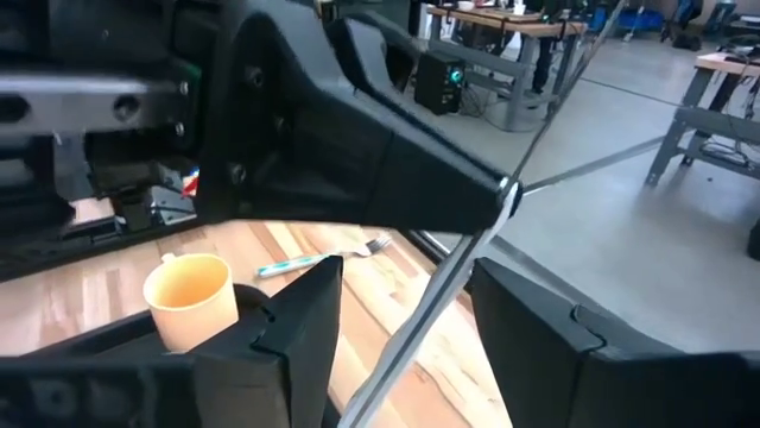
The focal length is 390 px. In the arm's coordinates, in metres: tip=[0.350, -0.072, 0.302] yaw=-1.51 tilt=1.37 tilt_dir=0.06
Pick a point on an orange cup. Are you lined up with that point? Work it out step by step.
Orange cup: pixel (188, 291)
Spot straight below the gripper: (415, 277)
Offset right in the image ≈ -0.231 m
Offset up in the image ≈ 0.244 m (measured in the arm's xy plane; from this camera angle, the point appears below the landing spot)
Image right, in the arm's axes = (cos(yaw), sin(yaw)) = (cos(-1.51), sin(-1.51)) = (0.061, -0.998)
Image up, in the arm's axes = (-sin(yaw), cos(yaw)) = (0.998, 0.061)
Move = offset right × image right + offset up × image up = -0.231 × (0.061, -0.998) + 0.244 × (0.998, 0.061) = (0.229, 0.245) m
Target = tip + move = (0.350, -0.072) + (0.229, 0.245) = (0.579, 0.173) m
Length of the move = √(0.229² + 0.245²) = 0.335 m
Lined up (within 0.02 m)? 0.335 ≥ 0.02, so no
